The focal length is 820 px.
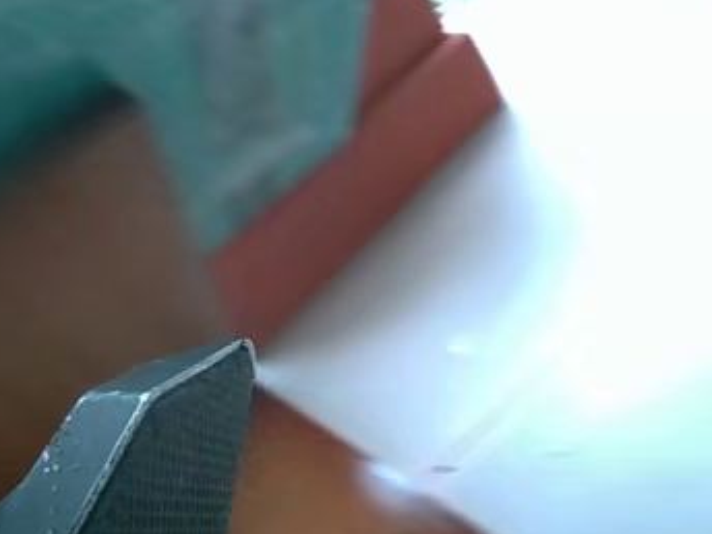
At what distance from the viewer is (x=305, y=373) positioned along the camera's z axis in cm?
36.4

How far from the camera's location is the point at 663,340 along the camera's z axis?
0.263 m

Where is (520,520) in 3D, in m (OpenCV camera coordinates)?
(0.050, 0.078, 0.241)

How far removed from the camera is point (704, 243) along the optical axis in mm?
288

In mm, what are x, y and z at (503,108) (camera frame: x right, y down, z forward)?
(85, -90, 465)

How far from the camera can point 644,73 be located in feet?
1.341

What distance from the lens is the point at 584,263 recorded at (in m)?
0.318

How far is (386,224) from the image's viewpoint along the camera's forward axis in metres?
0.435

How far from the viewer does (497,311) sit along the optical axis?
0.326m

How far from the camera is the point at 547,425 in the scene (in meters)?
0.265

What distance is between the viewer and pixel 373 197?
43.3cm

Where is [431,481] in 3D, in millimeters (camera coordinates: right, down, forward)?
(26, 72, 271)

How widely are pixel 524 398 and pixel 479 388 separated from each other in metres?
0.022
